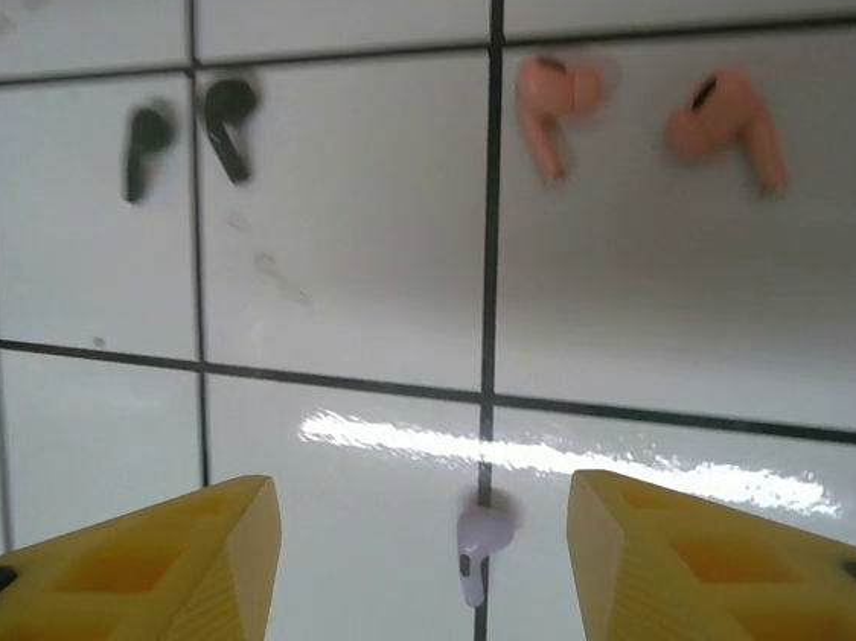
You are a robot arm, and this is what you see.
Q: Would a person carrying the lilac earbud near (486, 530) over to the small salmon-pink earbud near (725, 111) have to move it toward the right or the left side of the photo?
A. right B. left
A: A
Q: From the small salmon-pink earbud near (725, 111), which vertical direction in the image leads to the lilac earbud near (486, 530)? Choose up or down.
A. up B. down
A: B
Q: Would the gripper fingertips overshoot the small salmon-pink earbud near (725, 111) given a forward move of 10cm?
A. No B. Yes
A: B
